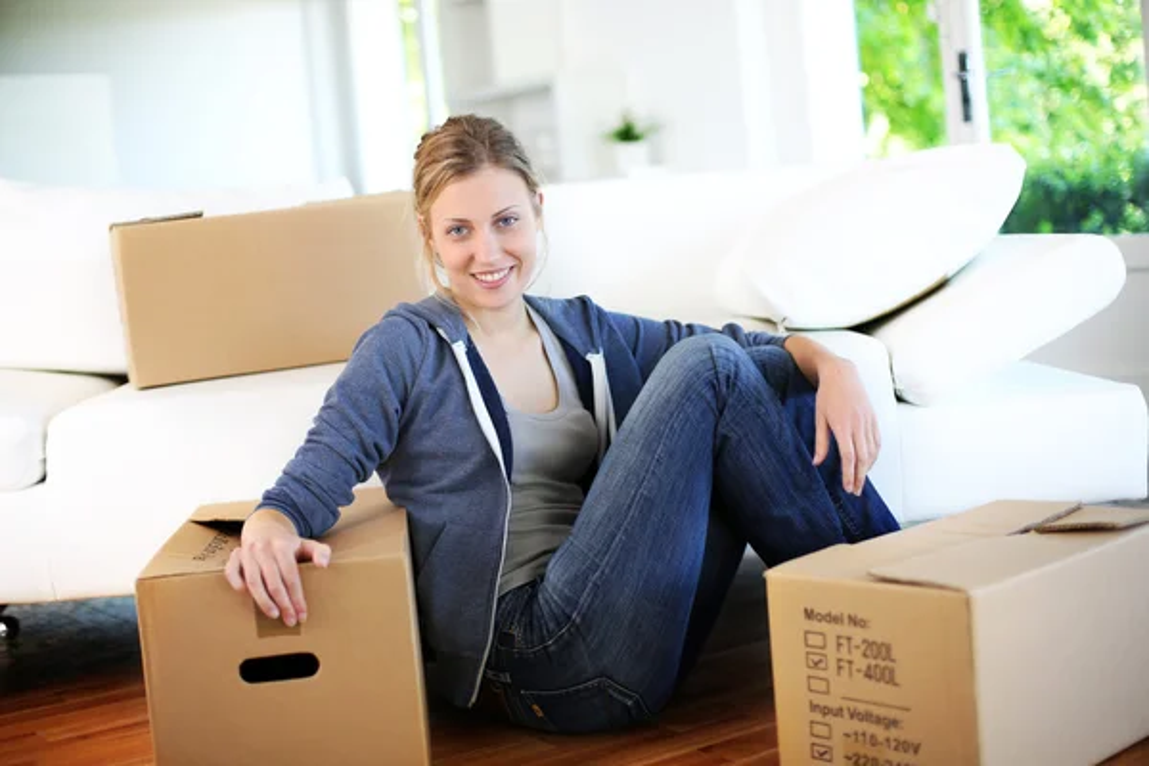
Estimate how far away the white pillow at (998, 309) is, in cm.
205.5
